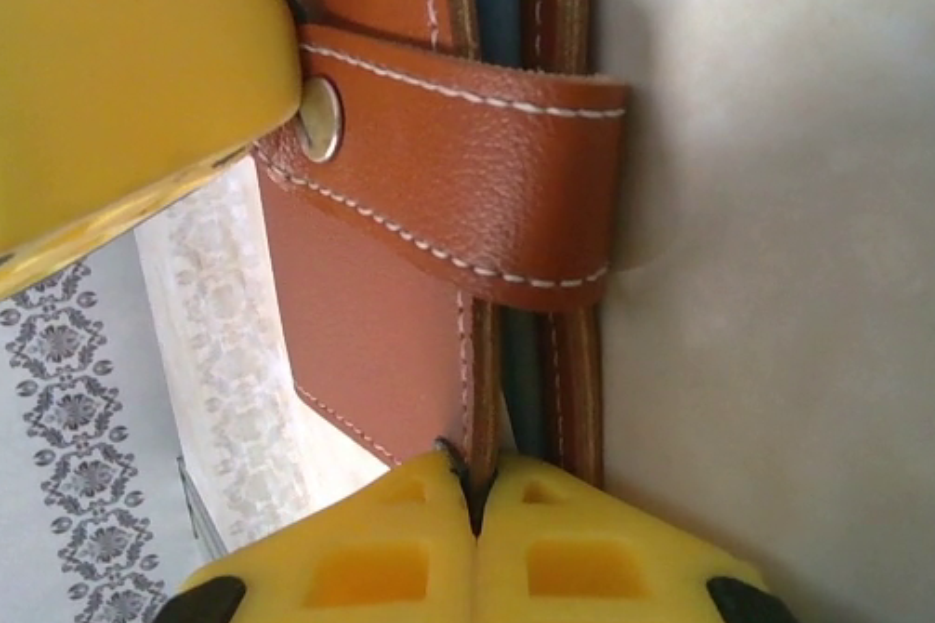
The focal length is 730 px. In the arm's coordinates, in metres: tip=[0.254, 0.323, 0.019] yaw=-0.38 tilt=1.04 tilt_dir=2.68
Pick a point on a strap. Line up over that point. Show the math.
Strap: pixel (476, 185)
Where the gripper would land: (550, 466)
Gap right in the image ≈ 0.008 m (measured parallel to the ground, though from here the point appears left of the landing spot)
Gap up in the image ≈ 0.045 m
Image right, in the arm's axes = (cos(yaw), sin(yaw)) = (cos(-0.38), sin(-0.38)) = (0.929, -0.371)
Image up, in the arm's axes = (-sin(yaw), cos(yaw)) = (0.371, 0.929)
Move = gap right × image right + gap up × image up = 0.008 × (0.929, -0.371) + 0.045 × (0.371, 0.929) = (0.024, 0.039) m
Goal = tip + move = (0.254, 0.323) + (0.024, 0.039) = (0.278, 0.362) m
Length of the move = √(0.024² + 0.039²) = 0.046 m
Lined up to begin with (within 0.02 m)? 0.046 ≥ 0.02, so no
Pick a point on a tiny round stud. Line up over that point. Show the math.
Tiny round stud: pixel (322, 119)
Where the gripper would land: (550, 466)
Gap right in the image ≈ -0.017 m
Gap up in the image ≈ 0.046 m
Image right, in the arm's axes = (cos(yaw), sin(yaw)) = (cos(-0.38), sin(-0.38)) = (0.929, -0.371)
Image up, in the arm's axes = (-sin(yaw), cos(yaw)) = (0.371, 0.929)
Move = gap right × image right + gap up × image up = -0.017 × (0.929, -0.371) + 0.046 × (0.371, 0.929) = (0.001, 0.049) m
Goal = tip + move = (0.254, 0.323) + (0.001, 0.049) = (0.255, 0.372) m
Length of the move = √(0.001² + 0.049²) = 0.049 m
Lined up to begin with (within 0.02 m)? 0.049 ≥ 0.02, so no
